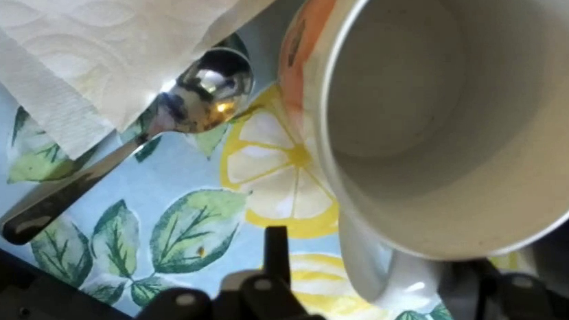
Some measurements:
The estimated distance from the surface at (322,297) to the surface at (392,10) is fourteen centimetres.
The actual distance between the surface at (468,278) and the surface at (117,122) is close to fourteen centimetres.
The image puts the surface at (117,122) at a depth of twenty centimetres.
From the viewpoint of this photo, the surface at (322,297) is twenty-five centimetres away.
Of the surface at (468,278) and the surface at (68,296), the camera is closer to the surface at (468,278).
